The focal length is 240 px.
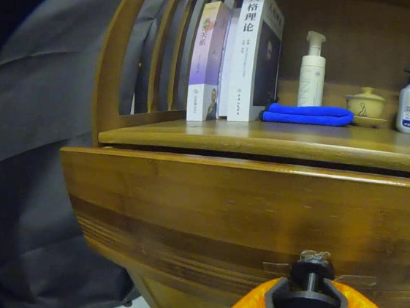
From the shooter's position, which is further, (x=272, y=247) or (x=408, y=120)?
(x=408, y=120)

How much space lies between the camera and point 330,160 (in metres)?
0.147

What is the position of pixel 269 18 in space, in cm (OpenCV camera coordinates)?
(7.4, -26.8, 34.4)

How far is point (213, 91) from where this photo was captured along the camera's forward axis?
1.224 feet

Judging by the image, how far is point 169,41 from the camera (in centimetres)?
36.5

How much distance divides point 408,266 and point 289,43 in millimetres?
525

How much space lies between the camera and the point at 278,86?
1.581 ft

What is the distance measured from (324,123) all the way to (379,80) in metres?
0.225

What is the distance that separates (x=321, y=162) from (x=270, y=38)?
0.322 meters

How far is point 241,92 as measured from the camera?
335mm

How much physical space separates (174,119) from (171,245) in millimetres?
255

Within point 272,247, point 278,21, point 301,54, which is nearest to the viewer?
point 272,247

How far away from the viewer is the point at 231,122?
12.63 inches

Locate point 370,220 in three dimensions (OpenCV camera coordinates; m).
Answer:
(0.095, 0.044, 0.110)

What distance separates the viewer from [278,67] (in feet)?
1.471

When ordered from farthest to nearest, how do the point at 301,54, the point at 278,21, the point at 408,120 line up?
1. the point at 301,54
2. the point at 278,21
3. the point at 408,120

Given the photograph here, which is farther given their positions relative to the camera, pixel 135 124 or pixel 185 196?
pixel 135 124

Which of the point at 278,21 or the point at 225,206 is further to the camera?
the point at 278,21

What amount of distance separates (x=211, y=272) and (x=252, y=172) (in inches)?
4.40

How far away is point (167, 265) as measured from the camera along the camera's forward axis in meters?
0.213

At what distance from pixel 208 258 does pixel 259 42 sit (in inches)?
12.98

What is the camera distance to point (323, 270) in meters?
0.118

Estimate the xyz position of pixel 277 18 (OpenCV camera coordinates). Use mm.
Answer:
(99, -305, 386)
